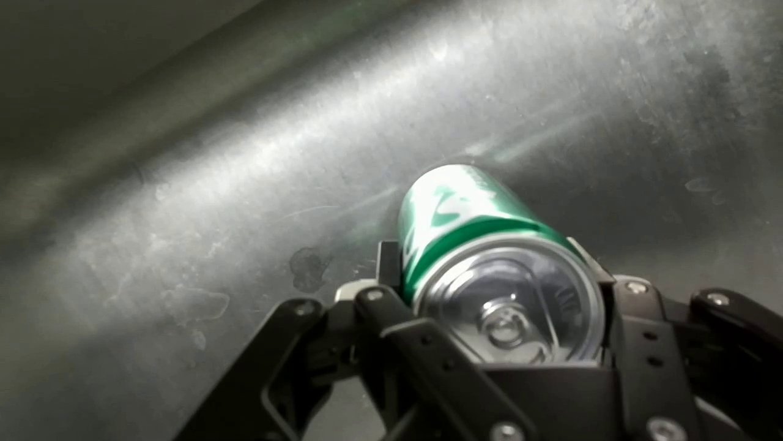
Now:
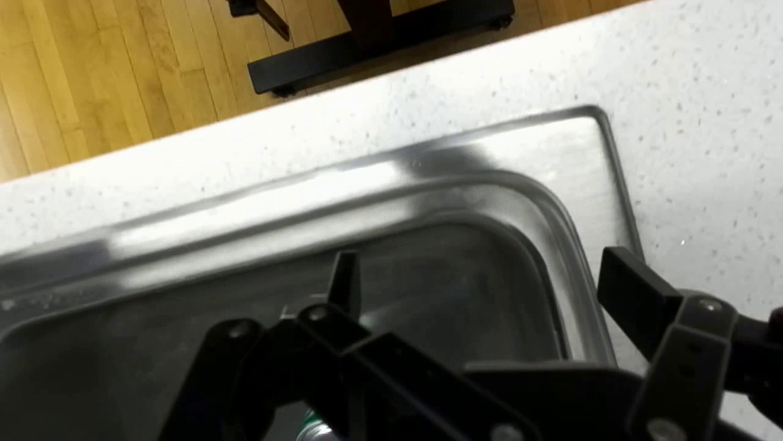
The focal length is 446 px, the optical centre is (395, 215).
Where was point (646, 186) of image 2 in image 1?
out of view
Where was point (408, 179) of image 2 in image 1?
out of view
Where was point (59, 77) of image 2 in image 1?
out of view
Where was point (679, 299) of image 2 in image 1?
on the gripper
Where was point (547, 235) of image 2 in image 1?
out of view
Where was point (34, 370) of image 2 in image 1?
out of view
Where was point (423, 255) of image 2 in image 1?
out of view
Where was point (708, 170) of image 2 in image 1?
out of view
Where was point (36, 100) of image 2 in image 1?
out of view
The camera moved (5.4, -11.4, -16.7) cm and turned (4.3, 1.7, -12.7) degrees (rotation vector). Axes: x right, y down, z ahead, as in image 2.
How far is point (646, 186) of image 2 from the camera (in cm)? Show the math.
Match in image 1: out of view, so can't triangulate
Depth ≈ 23.6 cm
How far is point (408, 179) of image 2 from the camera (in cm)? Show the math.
Match in image 1: out of view, so can't triangulate
Depth ≈ 24.1 cm
